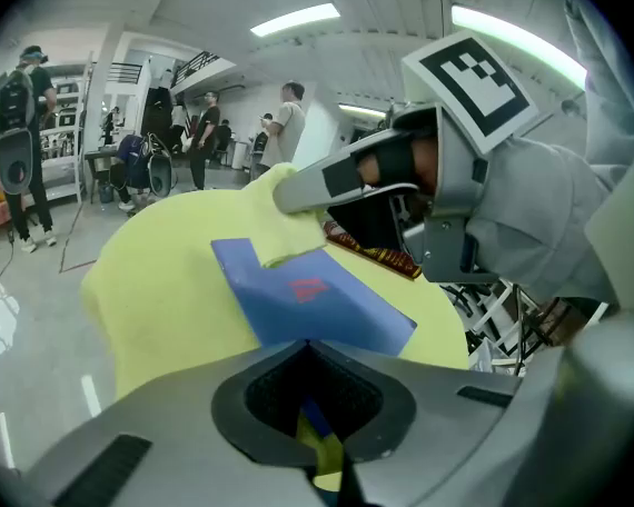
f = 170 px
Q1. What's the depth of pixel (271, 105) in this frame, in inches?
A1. I'd estimate 134.3in.

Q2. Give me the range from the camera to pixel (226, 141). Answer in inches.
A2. 142.9in or so.

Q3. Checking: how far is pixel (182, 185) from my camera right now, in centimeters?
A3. It's roughly 256.5cm from the lens.

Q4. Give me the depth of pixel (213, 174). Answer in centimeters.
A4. Its depth is about 318.5cm.

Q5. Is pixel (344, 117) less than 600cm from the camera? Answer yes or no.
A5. yes

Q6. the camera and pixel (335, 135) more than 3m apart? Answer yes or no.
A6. yes

